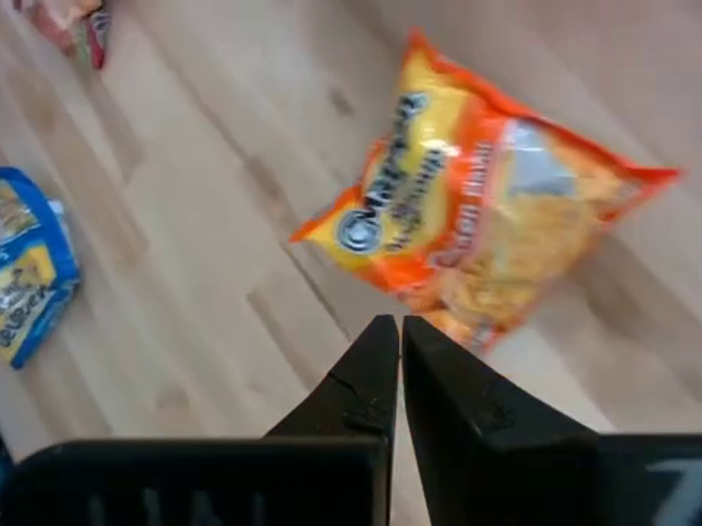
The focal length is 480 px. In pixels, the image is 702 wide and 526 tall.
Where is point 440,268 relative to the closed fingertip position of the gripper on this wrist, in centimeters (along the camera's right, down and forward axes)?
(2.8, -1.6, 10.6)

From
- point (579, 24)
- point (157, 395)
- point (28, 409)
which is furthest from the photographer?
point (28, 409)

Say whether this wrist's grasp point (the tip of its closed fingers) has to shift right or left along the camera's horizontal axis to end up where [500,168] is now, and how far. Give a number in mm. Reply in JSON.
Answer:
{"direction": "right", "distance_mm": 48}

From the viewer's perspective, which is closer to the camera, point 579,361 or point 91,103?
point 579,361

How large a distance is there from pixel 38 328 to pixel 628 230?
422mm

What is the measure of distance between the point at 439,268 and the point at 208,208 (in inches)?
6.83

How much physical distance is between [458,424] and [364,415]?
0.51 inches

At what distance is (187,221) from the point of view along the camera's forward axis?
32.7cm

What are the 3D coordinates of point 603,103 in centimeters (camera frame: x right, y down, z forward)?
(11.3, -7.2, 20.9)

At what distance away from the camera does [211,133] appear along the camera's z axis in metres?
0.312

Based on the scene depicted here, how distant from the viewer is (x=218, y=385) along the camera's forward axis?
1.065 feet

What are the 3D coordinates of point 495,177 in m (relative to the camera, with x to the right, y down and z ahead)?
(0.058, -0.035, 0.191)

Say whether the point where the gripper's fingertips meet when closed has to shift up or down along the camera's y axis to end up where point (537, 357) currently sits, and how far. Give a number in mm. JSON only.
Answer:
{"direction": "down", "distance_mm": 28}

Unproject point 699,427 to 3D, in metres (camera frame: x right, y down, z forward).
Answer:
(0.151, 0.071, 0.201)

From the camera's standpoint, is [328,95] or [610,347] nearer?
[610,347]

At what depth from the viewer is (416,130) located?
0.199 metres

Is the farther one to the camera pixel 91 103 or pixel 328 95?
pixel 91 103

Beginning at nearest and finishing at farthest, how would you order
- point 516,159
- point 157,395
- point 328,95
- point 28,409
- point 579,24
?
point 516,159 < point 579,24 < point 328,95 < point 157,395 < point 28,409

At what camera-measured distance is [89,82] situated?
1.190 feet

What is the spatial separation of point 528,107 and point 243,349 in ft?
0.726

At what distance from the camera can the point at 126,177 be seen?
1.153 ft

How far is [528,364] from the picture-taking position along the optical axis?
232mm

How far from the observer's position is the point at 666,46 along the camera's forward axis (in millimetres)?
197

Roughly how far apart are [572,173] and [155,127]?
0.906ft

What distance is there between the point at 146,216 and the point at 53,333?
15.3 centimetres

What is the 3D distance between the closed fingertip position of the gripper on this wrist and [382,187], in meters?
0.117

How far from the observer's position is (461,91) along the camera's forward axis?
19.8cm
